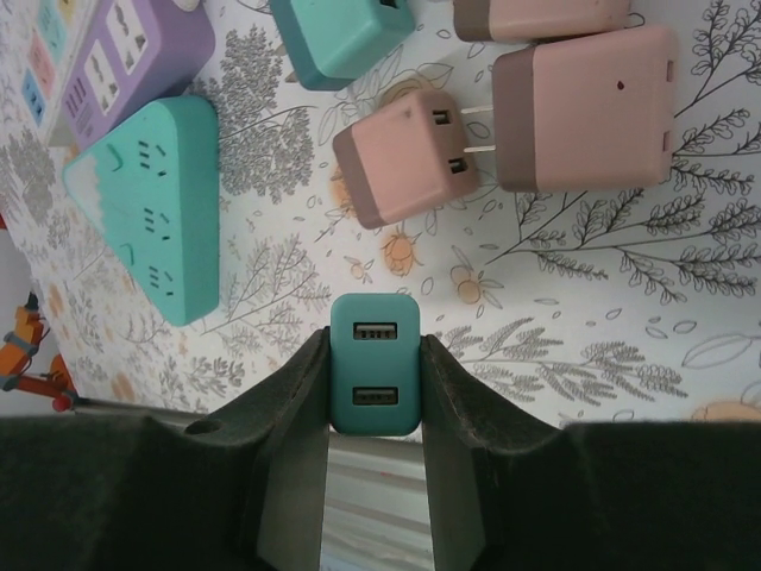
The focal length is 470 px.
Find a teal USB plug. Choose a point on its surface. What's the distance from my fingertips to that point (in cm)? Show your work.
Where the fingertips would meet: pixel (377, 343), depth ≈ 14.9 cm
Teal USB plug: pixel (373, 326), depth ≈ 13.3 cm
Ahead = object depth − fingertip depth = 13.3 − 14.9 = -1.6 cm
Right of the fingertips ≈ -0.1 cm
Down from the fingertips ≈ -0.7 cm
Total distance = √(ahead² + right² + down²) = √((-1.6)² + (-0.1)² + (-0.7)²) = 1.7 cm
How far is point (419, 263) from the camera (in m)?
0.211
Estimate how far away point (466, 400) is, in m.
0.090
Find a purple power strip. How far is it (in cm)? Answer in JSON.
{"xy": [146, 48], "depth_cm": 24.3}
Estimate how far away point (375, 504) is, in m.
0.292
